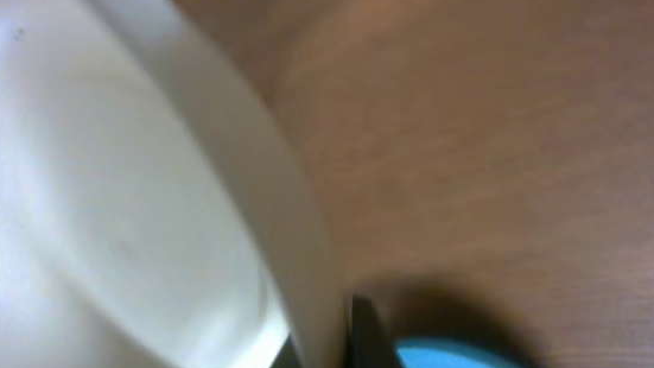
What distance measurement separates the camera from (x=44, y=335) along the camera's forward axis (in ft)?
0.471

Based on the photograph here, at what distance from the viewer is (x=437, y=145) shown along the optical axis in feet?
0.887

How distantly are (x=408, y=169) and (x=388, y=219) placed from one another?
0.042 m

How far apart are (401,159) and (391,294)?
0.107 m

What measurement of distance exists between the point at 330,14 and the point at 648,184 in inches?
9.37

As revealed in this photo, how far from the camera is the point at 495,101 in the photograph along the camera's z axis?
0.248 m

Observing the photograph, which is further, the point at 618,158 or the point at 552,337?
the point at 552,337

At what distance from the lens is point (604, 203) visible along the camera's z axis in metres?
0.225

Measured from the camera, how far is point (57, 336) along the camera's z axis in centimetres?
14.4

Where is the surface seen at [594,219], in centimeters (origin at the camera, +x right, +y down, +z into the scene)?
(16.1, 2.1, 22.9)

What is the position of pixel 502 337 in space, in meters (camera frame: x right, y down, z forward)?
(0.121, 0.106, 0.264)

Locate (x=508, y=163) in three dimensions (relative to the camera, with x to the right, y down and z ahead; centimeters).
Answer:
(11.8, -1.4, 24.9)

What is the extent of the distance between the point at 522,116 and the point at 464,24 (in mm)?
72

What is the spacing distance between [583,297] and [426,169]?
126 mm

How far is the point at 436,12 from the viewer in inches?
10.19

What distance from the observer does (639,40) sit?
20.8 cm

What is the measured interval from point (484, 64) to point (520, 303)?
160mm

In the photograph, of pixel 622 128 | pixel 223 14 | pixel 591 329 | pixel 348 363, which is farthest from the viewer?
pixel 223 14

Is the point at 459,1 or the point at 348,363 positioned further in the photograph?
the point at 459,1

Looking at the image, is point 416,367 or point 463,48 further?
point 416,367

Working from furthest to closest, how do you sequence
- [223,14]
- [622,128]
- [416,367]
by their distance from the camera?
[223,14]
[416,367]
[622,128]

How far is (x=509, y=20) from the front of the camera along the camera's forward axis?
0.238m

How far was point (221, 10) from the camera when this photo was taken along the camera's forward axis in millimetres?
351
